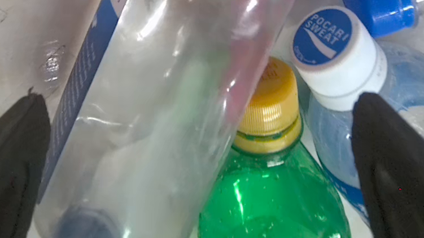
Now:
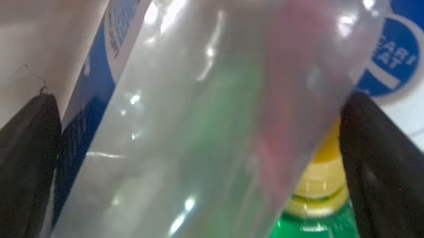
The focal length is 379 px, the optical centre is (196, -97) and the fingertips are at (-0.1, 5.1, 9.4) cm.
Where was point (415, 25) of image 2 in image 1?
[354, 11]
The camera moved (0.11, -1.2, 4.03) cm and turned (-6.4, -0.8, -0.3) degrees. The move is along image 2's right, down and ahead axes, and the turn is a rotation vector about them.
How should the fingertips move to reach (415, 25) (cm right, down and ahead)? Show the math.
Same point in image 1: (354, 11)
Lens distortion: small
Corrected for the turn = (354, 11) rotated by (6.4, 0.8, 0.3) degrees = (356, -32)
Shift in x = 356 − 415 = -59 px
Pixels from centre = 356 − 196 = 160 px
Depth = (focal length × move right − pixels from centre × move ahead) ÷ shift = (379 × 0.11 − 160 × 4.03) ÷ (-59) = (41.69 − 644.8) ÷ (-59) = -603.11 ÷ (-59) = 10.2 cm
Right of the camera ≈ 5.9 cm
Down from the camera ≈ 3.1 cm
Offset = (right, down, depth) − fingertips = (5.9, 3.1, 10.2) − (-0.1, 5.1, 9.4) = (6.0, -2.0, 0.8) cm
Between the fingers? no
